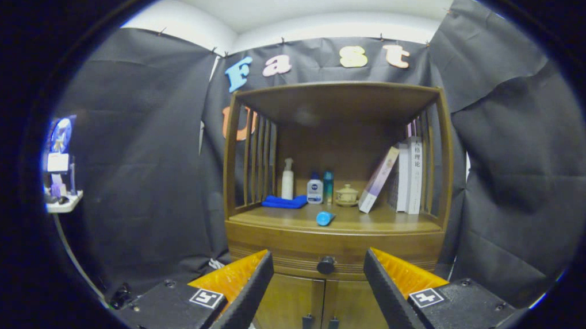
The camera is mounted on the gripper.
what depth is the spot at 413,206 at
I'd say 46.7 centimetres.

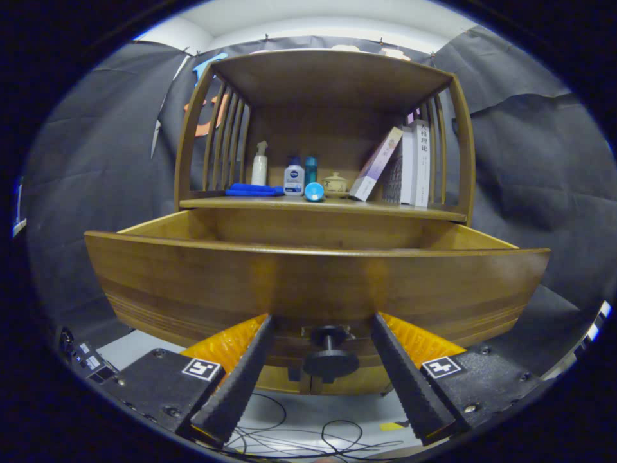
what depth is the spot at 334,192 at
I'd say 60.4 centimetres.

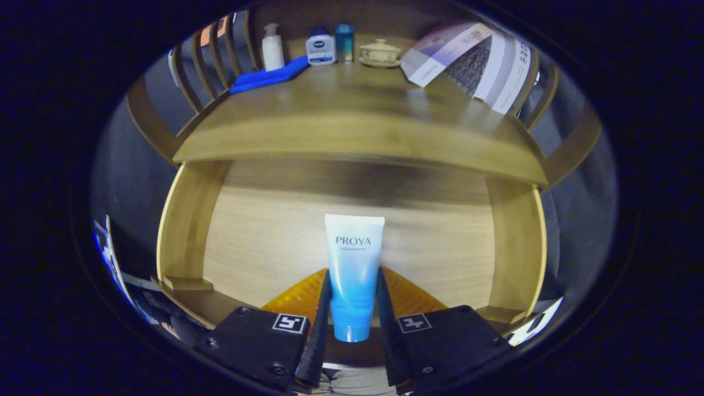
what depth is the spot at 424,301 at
I'd say 8.5 centimetres.

